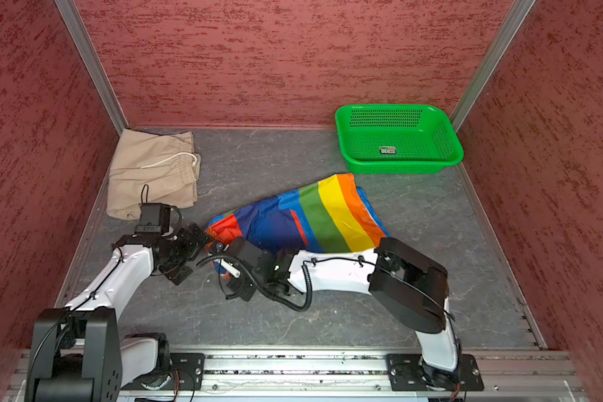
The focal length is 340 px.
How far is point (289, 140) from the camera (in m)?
1.22
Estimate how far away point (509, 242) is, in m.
0.98
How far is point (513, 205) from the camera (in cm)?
96.2
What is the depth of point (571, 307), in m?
0.77
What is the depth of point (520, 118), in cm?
93.9
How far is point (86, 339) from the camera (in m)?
0.46
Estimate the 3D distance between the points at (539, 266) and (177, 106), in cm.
115.9
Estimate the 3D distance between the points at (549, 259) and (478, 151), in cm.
38.9
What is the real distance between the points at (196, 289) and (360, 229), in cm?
46.9
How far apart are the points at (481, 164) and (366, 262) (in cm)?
80.6
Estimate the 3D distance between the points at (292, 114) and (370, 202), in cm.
41.5
